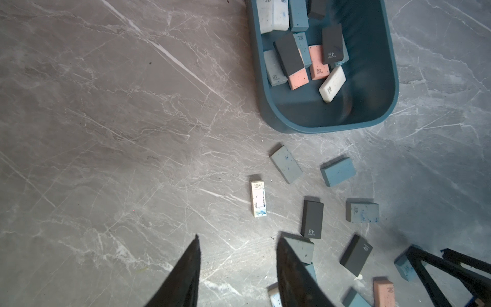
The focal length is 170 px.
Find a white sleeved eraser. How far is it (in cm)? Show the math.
Position in the image: (258, 199)
Endpoints: (257, 181), (260, 216)
Span in pixels = sqrt((260 - 257)**2 + (216 - 181)**2) = 35 px
Actual span ~ 4.3 cm
Distance from the camera = focal length * actual span / span in pixels = 170 * 4.3 / 35 = 20.9 cm
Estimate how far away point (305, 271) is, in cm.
7.0
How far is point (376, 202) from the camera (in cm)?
25.6
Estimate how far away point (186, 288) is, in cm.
6.9
